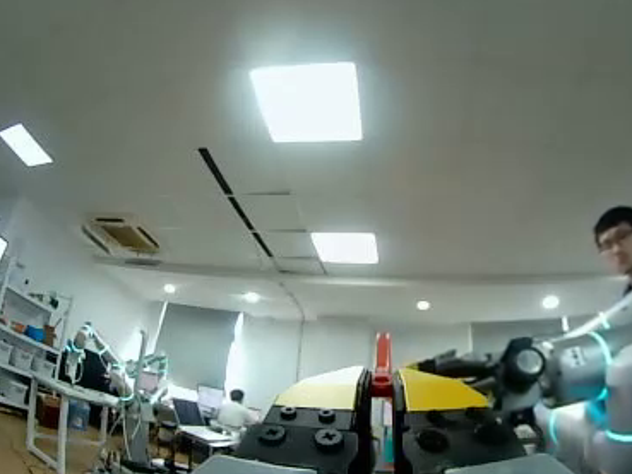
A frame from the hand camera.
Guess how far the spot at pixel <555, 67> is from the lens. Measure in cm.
142.5 centimeters
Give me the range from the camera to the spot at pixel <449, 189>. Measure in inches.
99.2 inches
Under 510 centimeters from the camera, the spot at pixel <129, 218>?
Yes
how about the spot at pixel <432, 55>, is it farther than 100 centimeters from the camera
Yes
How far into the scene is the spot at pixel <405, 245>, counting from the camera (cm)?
334.3 centimeters
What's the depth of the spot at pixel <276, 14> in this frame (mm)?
1516 millimeters
